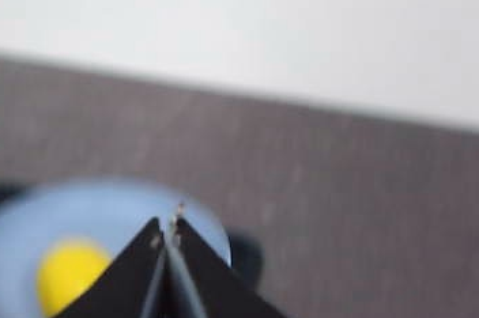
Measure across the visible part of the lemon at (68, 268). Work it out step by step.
Physical size ≈ 5.1 cm
Edges: (39, 298), (94, 243)
Size in pixels = √((94 − 39)² + (298 − 243)²) = 78 px
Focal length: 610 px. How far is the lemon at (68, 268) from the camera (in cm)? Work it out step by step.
Distance = focal length × physical size ÷ size in pixels = 610 × 5.1 ÷ 78 = 39.9 cm
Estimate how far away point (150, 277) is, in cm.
10.1
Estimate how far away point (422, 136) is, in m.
0.729
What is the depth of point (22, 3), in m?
0.888
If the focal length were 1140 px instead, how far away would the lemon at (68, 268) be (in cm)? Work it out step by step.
Distance = focal length × physical size ÷ size in pixels = 1140 × 5.1 ÷ 78 = 74.5 cm
